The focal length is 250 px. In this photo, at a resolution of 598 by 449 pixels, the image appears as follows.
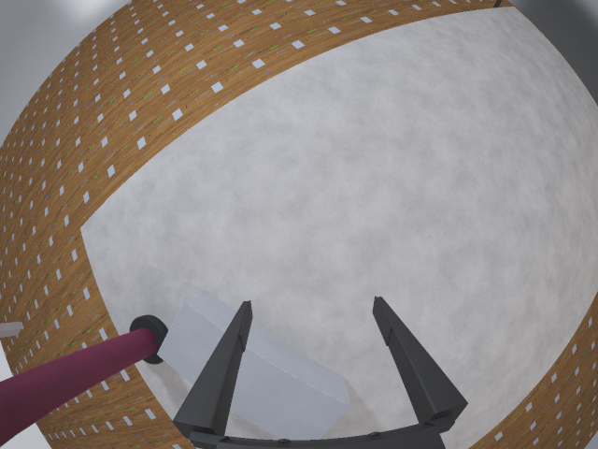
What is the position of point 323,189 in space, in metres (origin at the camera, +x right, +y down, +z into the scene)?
(0.038, -0.054, 0.374)

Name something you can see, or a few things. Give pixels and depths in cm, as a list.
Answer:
- box (264, 376): 25.9 cm

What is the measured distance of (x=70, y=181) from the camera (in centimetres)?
148.6

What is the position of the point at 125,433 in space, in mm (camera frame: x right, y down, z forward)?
(-1412, 1701, 1135)

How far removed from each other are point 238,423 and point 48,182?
278.6 cm

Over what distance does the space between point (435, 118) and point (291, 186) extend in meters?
0.297

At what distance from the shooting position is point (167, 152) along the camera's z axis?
1.339 ft

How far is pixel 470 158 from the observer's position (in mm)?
364

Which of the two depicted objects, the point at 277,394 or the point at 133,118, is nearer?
the point at 277,394

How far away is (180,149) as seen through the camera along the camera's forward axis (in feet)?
1.332

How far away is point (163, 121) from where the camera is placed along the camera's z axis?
146.1 cm

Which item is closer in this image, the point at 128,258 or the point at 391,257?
the point at 391,257

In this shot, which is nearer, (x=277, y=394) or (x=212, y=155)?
(x=277, y=394)

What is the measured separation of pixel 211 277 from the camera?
36.7 cm

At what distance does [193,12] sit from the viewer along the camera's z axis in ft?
5.495

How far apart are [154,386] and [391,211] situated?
53.2 centimetres

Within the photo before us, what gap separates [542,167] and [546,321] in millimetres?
331

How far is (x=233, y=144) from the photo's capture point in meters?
0.398
